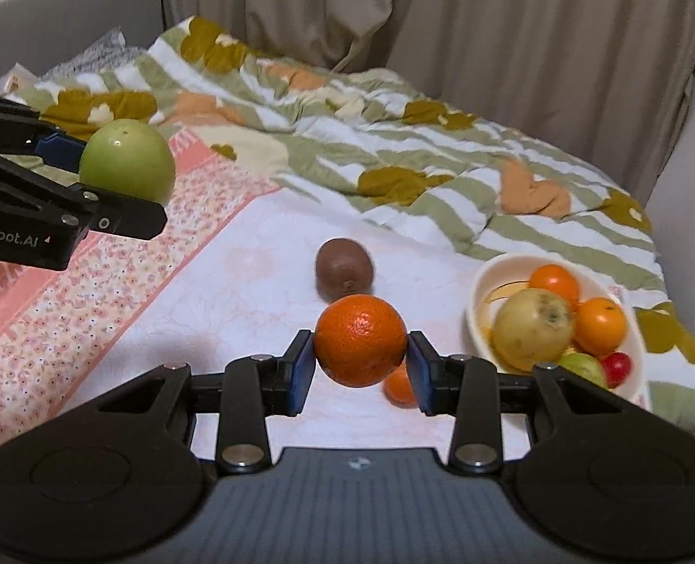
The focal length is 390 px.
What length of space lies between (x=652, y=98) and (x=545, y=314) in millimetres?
1316

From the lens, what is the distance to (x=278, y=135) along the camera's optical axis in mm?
945

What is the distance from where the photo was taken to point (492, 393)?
80mm

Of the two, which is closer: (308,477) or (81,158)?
(308,477)

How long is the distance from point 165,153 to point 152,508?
0.554ft

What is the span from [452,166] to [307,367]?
879 mm

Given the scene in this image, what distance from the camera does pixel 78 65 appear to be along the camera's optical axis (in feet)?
3.142

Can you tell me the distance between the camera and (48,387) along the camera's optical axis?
0.804ft

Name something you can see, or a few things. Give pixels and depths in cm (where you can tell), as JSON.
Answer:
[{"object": "cream bowl", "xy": [481, 302]}, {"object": "pink flowered towel", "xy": [86, 280], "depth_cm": 32.5}, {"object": "brown kiwi", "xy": [345, 267], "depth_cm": 34.0}, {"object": "yellow pear-like fruit", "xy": [532, 328], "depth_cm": 28.9}]

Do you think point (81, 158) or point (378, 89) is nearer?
point (81, 158)

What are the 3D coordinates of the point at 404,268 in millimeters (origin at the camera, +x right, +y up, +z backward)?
(57, 14, -399)

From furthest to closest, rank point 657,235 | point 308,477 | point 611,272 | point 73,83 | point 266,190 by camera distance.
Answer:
point 657,235 > point 73,83 > point 611,272 > point 266,190 > point 308,477

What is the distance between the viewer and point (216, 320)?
324 millimetres

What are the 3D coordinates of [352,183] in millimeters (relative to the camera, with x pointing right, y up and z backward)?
(9, 202, -804)

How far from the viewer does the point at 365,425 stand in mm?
279

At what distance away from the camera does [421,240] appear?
2.191 ft

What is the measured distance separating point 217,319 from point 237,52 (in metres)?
0.990

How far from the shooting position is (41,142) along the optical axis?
5.91 inches
